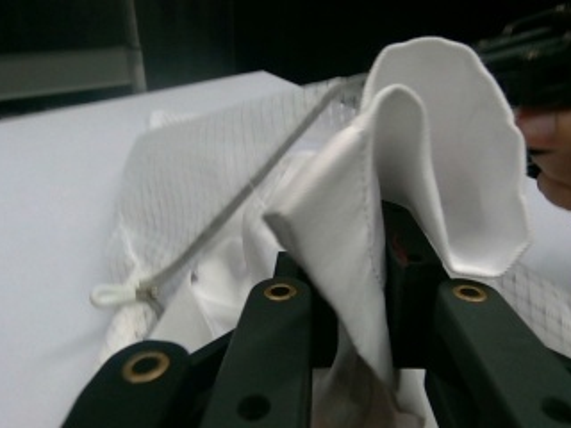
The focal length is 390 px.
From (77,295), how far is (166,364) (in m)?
0.206

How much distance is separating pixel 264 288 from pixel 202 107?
438 mm

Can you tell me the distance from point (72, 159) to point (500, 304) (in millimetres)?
373

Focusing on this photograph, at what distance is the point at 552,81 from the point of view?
14.6cm

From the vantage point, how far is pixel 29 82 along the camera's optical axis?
4.778 ft

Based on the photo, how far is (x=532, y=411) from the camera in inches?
1.77

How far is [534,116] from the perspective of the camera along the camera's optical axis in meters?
0.154

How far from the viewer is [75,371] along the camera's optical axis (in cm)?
19.6

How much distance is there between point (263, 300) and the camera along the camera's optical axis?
72 millimetres

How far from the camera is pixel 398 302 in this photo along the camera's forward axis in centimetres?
7.8

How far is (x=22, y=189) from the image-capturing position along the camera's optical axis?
0.315m

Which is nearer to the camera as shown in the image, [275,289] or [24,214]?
[275,289]

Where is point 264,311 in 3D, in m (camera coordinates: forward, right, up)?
(0.069, -0.004, -0.017)

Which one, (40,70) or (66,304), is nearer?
(66,304)

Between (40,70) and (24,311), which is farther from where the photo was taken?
(40,70)

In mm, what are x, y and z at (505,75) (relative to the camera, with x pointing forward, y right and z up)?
(150, 89, 56)

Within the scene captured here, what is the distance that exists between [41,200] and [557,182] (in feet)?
1.127
